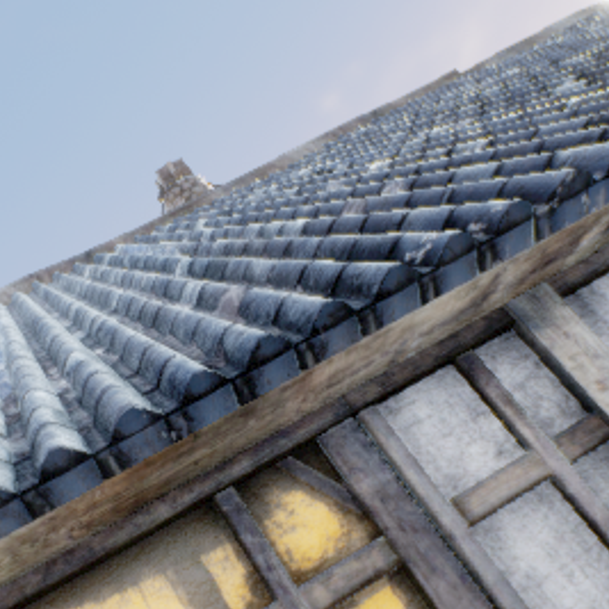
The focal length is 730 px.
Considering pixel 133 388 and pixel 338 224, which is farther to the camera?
pixel 338 224

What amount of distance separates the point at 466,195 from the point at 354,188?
1.07 meters

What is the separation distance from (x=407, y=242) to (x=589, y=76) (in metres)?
2.21

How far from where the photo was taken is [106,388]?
1.84 m

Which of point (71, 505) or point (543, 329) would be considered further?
point (543, 329)

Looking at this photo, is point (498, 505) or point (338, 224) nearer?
point (498, 505)

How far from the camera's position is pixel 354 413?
92.0 inches

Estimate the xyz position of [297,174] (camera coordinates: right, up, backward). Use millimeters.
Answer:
(-94, 926, -5585)

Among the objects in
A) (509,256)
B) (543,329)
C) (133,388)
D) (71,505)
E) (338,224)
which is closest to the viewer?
(71,505)

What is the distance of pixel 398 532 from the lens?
7.08 feet

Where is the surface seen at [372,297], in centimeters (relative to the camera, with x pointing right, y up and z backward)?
(16, 1, -189)

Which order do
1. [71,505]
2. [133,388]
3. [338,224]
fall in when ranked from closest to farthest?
[71,505] → [133,388] → [338,224]

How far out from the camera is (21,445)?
1.87 metres

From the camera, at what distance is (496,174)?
2.56 m

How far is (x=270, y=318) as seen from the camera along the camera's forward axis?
2.05 metres

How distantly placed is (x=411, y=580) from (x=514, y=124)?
1.99 meters

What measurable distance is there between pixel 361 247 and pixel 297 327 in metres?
0.52

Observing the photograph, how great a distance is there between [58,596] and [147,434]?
73cm

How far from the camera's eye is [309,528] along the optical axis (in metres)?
2.17

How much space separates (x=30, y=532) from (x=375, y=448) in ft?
3.66

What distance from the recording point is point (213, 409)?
68.2 inches

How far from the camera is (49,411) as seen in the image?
74.6 inches

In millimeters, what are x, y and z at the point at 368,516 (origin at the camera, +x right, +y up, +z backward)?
(181, -647, -2197)
